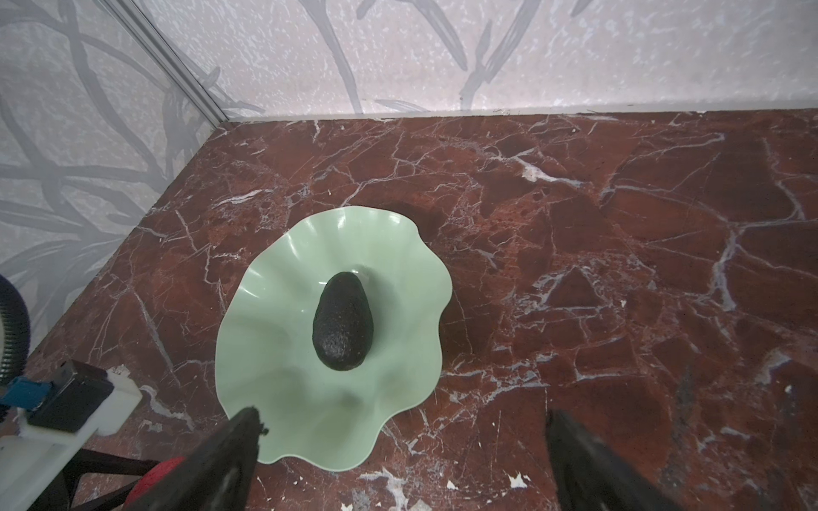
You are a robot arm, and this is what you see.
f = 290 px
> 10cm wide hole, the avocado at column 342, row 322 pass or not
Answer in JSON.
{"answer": true}
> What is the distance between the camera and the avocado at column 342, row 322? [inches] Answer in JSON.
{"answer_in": 10.2}
